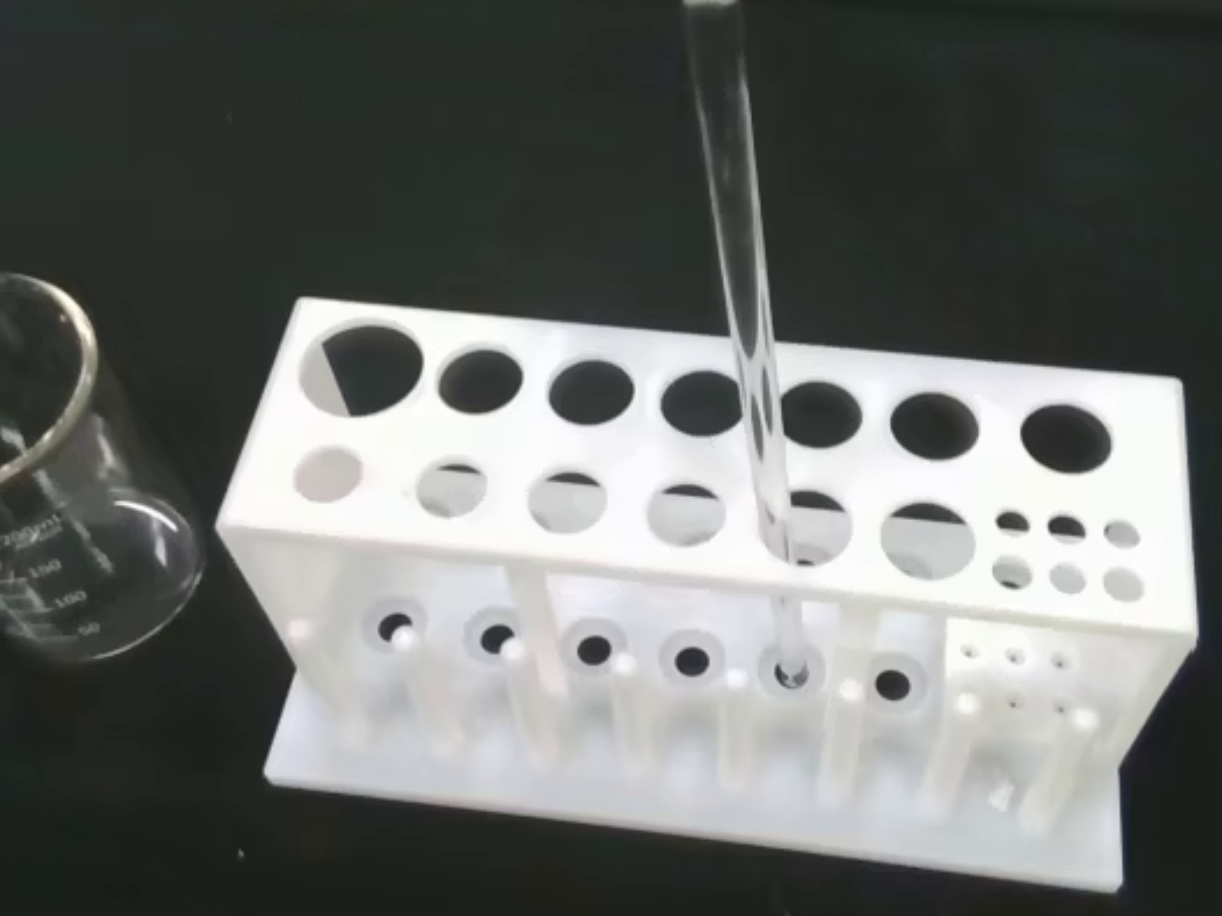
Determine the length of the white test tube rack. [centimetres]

Roughly 22.6 centimeters.

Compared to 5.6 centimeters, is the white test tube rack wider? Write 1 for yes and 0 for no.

1

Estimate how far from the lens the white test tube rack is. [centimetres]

Roughly 41.0 centimeters.

